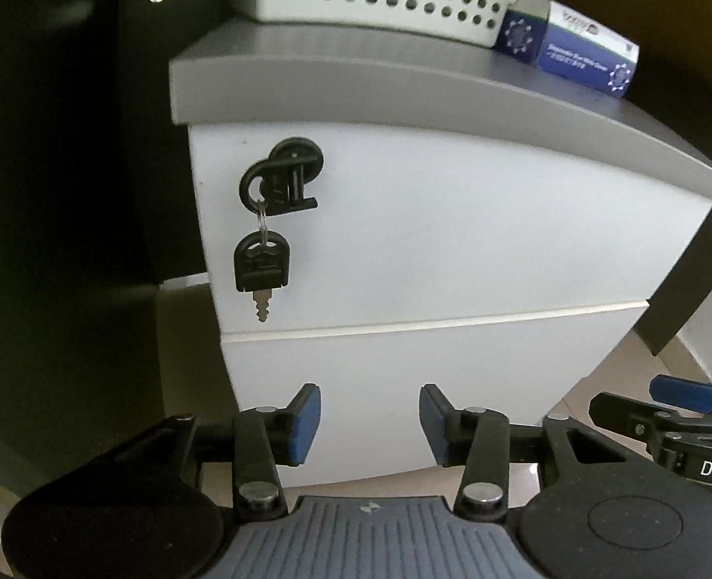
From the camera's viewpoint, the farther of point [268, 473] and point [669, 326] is point [669, 326].
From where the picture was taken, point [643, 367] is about 103.9 cm away.
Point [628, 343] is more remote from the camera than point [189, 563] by 108.0 cm.
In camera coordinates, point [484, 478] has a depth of 6.3 cm.
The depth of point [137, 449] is 7.2 cm.
